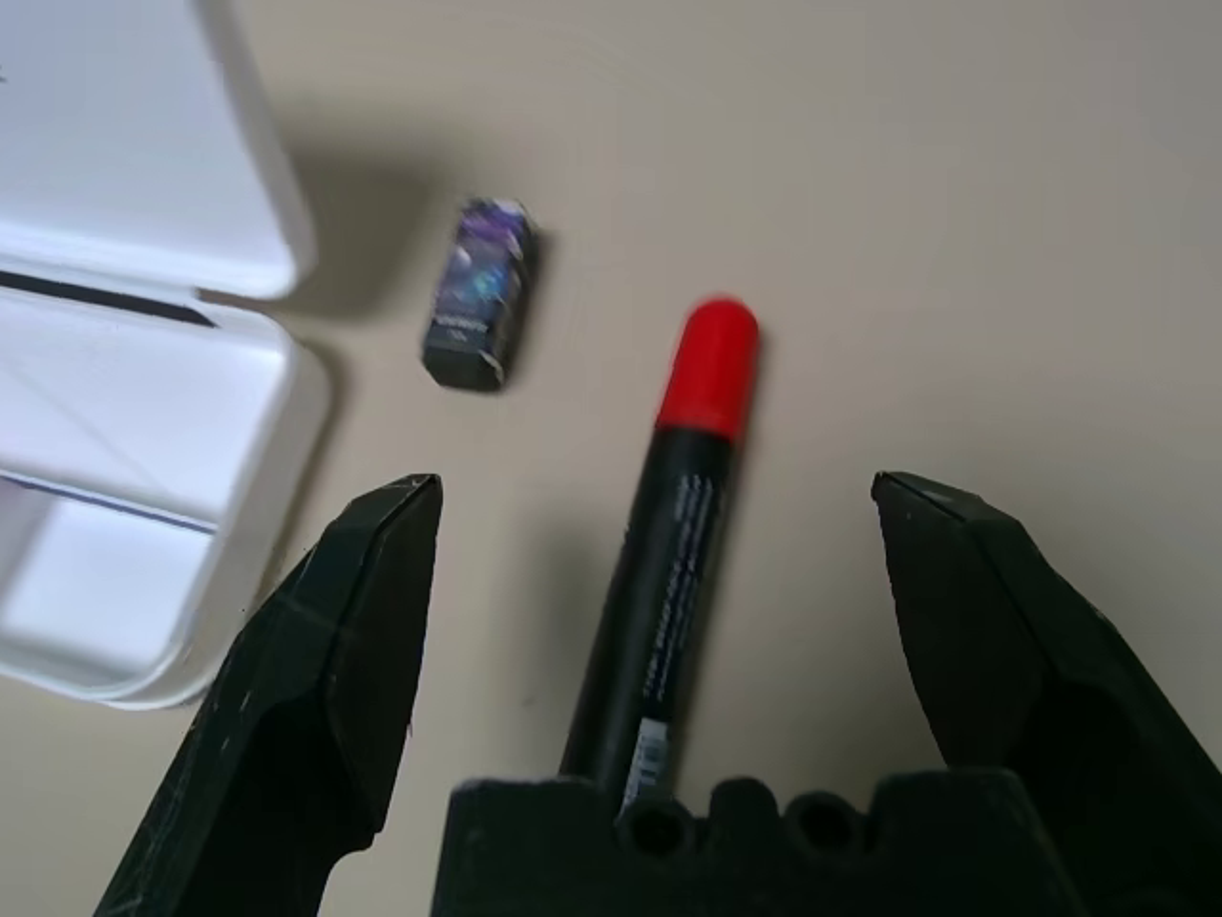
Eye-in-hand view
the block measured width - 0.02 m
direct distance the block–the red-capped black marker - 0.07 m
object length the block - 0.04 m
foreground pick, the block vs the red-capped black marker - the red-capped black marker
